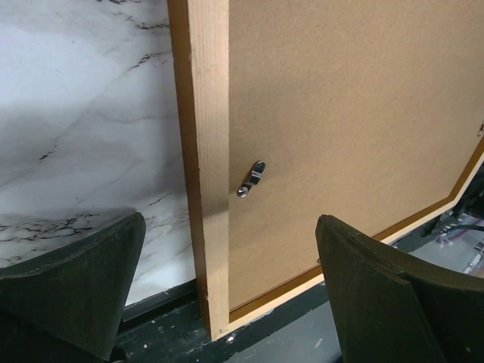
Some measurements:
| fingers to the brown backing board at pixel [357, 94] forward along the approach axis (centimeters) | 7.0 |
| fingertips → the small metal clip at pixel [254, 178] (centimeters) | 2.9 |
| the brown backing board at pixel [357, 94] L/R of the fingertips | right |
